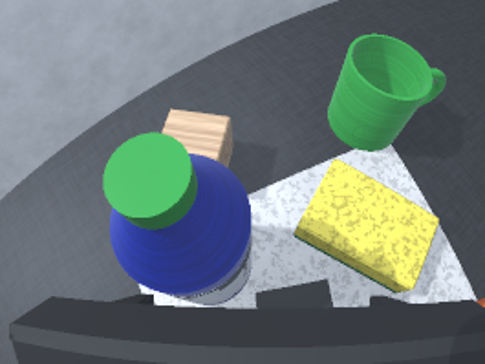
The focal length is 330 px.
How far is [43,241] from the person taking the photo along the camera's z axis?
10.44 inches

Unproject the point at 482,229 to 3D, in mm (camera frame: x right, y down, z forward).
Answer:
(229, 38, 259)

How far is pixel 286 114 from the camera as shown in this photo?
309 mm

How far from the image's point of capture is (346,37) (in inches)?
13.94

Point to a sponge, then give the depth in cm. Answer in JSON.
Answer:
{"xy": [368, 227], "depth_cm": 22.9}

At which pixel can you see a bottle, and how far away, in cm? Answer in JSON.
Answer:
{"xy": [186, 247], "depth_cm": 12.2}

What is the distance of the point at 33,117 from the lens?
0.519 metres

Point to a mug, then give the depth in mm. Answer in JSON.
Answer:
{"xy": [372, 109], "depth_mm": 237}

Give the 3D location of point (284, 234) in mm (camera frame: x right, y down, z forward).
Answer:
(33, 42, 261)

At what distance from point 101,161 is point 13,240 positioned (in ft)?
0.385

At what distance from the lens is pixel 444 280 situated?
24.0cm

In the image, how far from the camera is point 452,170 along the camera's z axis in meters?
0.284

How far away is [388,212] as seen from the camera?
0.233 m

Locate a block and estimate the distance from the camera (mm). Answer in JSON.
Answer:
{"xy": [202, 134], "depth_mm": 245}

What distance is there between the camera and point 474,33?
375mm
